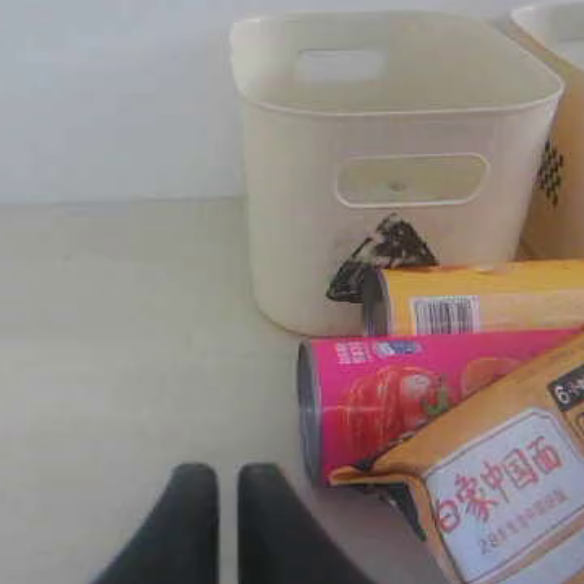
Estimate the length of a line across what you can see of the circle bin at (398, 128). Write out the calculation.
True size ~ 16.0 cm
Opposite edges: (247, 178), (538, 161)
Size in pixels = sqrt((538 - 247)**2 + (178 - 161)**2) = 291 px
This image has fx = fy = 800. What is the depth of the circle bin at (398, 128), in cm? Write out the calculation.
Distance from the camera = focal length * true size / size in pixels = 800 * 16.0 / 291 = 44.0 cm
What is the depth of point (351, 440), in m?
0.336
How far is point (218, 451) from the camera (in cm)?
41.7
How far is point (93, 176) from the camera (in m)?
0.690
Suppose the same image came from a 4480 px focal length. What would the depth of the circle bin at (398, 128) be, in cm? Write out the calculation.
Distance from the camera = focal length * true size / size in pixels = 4480 * 16.0 / 291 = 246.3 cm
